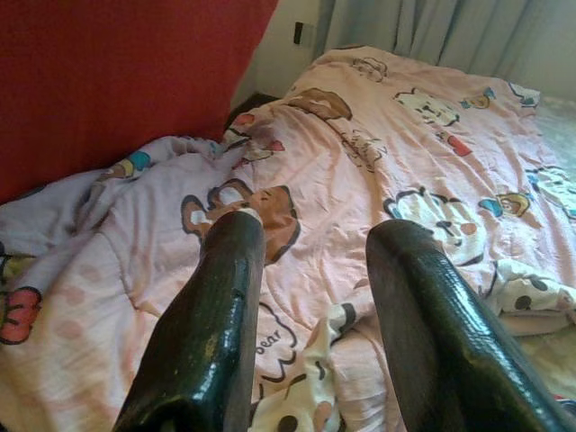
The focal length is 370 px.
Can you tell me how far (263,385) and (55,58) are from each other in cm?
39.5

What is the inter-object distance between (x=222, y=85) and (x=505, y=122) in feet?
2.626

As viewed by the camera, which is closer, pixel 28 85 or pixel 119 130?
pixel 28 85

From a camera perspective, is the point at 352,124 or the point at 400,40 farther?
the point at 400,40

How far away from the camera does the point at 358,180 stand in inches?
27.35

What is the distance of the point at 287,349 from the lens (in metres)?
0.427

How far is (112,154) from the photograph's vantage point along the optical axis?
54.8 centimetres

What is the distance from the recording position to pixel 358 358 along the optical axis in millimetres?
347

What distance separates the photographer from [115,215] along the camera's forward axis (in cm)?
43.8

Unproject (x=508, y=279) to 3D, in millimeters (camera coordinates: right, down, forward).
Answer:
(291, 83, 482)

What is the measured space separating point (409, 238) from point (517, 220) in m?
0.725

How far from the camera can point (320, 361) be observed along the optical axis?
338 millimetres

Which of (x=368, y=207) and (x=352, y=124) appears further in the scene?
(x=352, y=124)

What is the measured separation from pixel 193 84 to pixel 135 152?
0.151 m

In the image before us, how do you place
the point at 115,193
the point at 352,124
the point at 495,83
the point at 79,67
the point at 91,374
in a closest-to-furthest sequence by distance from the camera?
the point at 91,374, the point at 79,67, the point at 115,193, the point at 352,124, the point at 495,83

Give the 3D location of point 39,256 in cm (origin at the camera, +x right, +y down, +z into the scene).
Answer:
(-27.2, 4.2, 39.3)

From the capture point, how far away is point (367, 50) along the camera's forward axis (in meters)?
1.201

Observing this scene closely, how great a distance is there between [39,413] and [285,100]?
0.863 metres

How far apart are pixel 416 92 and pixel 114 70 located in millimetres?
892

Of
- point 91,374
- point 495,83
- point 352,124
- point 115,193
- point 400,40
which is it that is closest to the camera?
point 91,374

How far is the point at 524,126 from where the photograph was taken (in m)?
1.011

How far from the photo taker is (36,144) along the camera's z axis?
1.356ft

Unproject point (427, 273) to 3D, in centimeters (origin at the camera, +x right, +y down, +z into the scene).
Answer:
(2.6, 1.1, 6.9)
